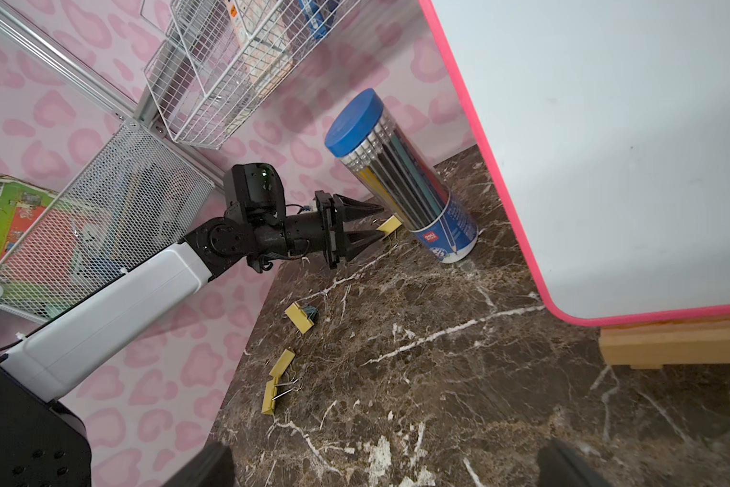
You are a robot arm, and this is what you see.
if the hand moves 11 cm straight ahead, does it still fall short of the wooden stand at (720,345)
Yes or no? -> No.
left or right for the wooden stand at (720,345) -> Right.
